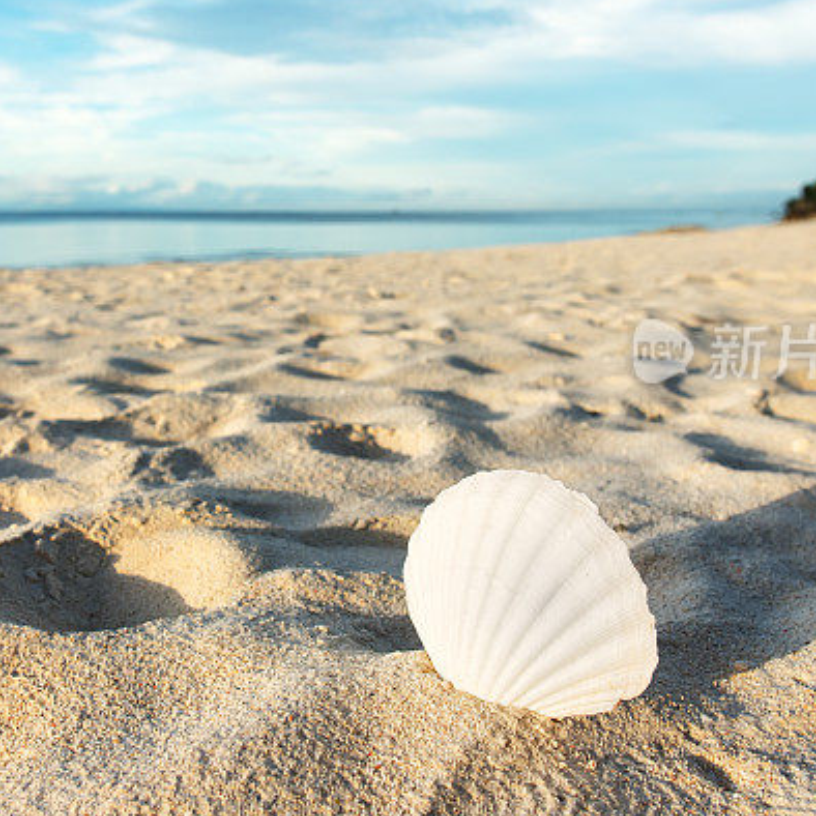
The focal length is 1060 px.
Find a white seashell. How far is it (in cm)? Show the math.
Pixel: (529, 597)
Edges: (429, 506), (636, 694)
Apparent size = √((636 - 429)² + (694 - 506)²) = 280 px
Physical size ≈ 8.8 cm
Depth = focal length × physical size / apparent size = 1060 × 8.8 / 280 = 33.3 cm
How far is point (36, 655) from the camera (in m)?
0.38
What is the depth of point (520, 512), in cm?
34.0
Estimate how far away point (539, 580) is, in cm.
33.0
